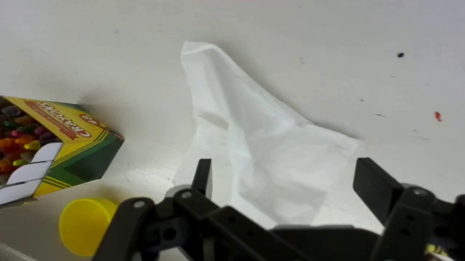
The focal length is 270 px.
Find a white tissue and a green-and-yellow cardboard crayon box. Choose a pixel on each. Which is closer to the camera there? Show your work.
White tissue: at (284, 157), depth ~ 26.9 cm
Green-and-yellow cardboard crayon box: at (70, 162), depth ~ 23.9 cm
Compare the depths: 23.9 < 26.9
Closer to the camera: green-and-yellow cardboard crayon box
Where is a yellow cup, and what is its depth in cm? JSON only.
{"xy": [88, 213], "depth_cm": 28.7}
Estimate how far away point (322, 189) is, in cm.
26.4
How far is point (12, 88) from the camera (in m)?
0.326
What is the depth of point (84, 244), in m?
0.279
